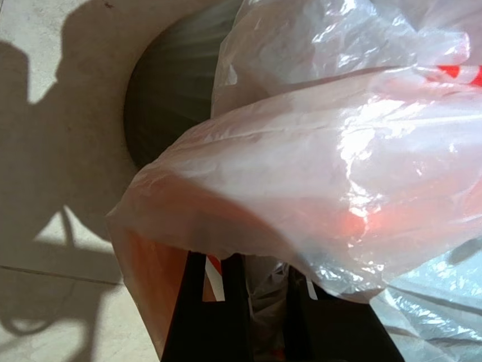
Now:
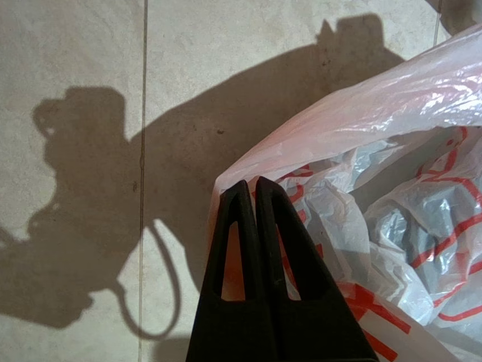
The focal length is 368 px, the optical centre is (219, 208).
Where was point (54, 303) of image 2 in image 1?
out of view
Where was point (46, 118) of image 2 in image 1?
out of view
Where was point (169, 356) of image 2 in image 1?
out of view
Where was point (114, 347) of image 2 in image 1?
out of view
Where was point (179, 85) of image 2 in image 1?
out of view
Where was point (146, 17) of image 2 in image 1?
out of view
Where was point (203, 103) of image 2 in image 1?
out of view
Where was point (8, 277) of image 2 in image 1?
out of view
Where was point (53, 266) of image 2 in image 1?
out of view
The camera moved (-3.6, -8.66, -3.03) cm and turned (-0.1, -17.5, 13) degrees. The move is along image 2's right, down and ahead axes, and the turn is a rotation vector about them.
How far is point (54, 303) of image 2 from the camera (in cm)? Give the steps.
Same point in image 1: out of view, so can't triangulate
Depth: about 37.1 cm
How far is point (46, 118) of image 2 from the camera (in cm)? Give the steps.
Same point in image 1: out of view, so can't triangulate
Depth: about 34.0 cm
